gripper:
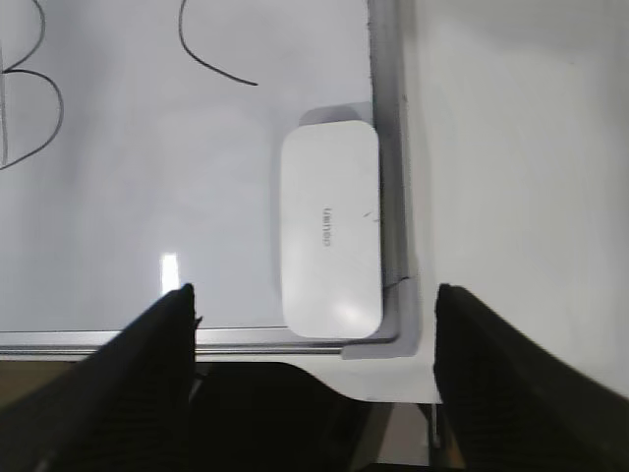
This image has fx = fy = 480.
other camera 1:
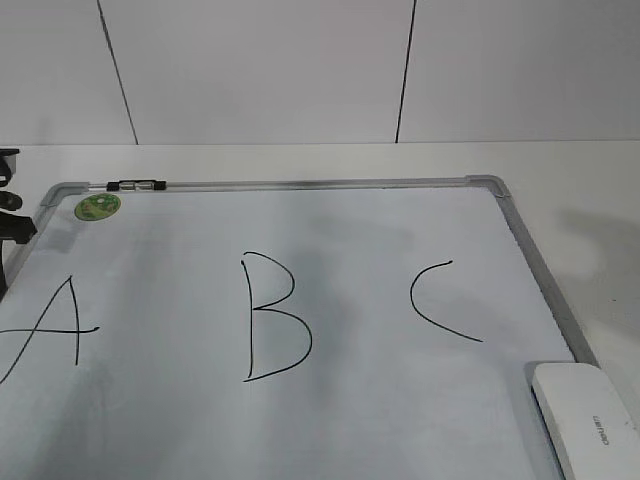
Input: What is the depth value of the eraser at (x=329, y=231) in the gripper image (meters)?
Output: 0.295 m
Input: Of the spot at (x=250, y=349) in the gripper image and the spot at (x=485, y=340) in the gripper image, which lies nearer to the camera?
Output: the spot at (x=485, y=340) in the gripper image
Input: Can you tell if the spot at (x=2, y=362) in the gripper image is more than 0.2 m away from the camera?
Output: yep
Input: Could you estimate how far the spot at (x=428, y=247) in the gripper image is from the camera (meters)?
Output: 0.320 m
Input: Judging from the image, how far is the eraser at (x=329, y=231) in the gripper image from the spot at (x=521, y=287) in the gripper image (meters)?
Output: 0.125 m
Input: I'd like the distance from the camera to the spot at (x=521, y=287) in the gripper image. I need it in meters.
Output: 0.304 m
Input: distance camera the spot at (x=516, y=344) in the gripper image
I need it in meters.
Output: 0.089 m
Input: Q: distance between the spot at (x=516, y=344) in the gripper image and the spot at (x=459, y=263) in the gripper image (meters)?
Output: 0.233 m
